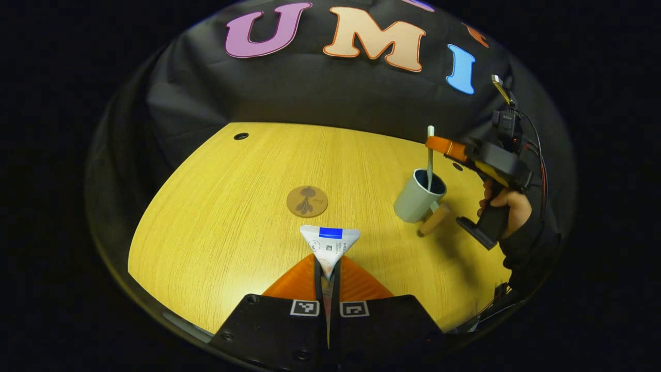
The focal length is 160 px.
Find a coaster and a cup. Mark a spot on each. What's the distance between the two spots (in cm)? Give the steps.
Coaster: pixel (306, 198), depth: about 34.5 cm
Cup: pixel (419, 199), depth: about 28.1 cm
Difference across the image: about 21.9 cm
Depth difference = 34.5 - 28.1 = 6.4 cm
Total distance = sqrt(difference across the image^2 + depth difference^2) = sqrt(21.9^2 + 6.4^2) = 22.8 cm
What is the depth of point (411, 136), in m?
0.628
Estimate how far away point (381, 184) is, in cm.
41.3
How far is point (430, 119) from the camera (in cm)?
53.6
